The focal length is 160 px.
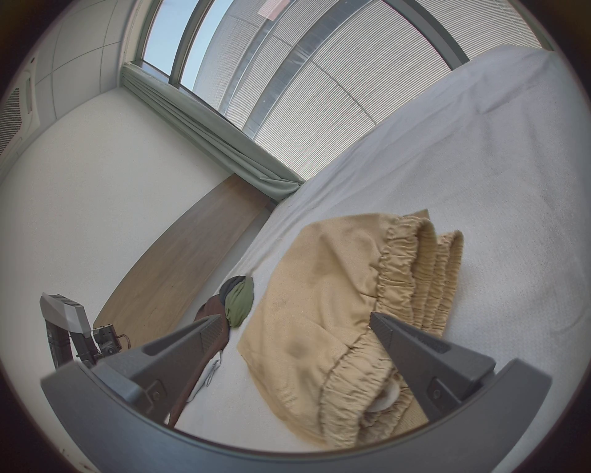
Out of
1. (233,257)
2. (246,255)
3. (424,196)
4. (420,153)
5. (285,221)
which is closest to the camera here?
(424,196)

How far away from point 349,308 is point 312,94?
1149 millimetres

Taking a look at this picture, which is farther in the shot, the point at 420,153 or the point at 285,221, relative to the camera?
the point at 285,221

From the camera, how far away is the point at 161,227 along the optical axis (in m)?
0.828

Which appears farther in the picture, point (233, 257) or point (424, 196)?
point (233, 257)

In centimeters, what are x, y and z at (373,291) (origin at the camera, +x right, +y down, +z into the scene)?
(5.6, 3.8, 10.2)

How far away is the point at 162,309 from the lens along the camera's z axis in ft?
2.139

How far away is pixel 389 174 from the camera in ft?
0.858

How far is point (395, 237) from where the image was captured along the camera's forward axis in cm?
9.9

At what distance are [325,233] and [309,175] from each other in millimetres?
1084

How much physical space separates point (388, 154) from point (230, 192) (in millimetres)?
1129

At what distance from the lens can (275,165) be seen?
112.0cm

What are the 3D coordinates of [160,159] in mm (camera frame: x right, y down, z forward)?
(-1059, -612, 952)

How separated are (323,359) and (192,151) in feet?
5.309

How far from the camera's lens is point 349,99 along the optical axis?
73.7cm

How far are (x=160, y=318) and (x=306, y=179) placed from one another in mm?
1317

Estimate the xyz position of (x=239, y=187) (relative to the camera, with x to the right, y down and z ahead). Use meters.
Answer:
(-0.448, -0.409, 1.236)

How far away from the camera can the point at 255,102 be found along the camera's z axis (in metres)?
0.913

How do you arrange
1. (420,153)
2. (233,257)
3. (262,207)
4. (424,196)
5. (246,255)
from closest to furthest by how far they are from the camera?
(424,196), (420,153), (246,255), (233,257), (262,207)

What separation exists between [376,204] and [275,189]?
3.377ft

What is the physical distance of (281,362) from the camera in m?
0.104

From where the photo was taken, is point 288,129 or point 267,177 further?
point 267,177

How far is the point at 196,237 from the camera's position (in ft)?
2.994
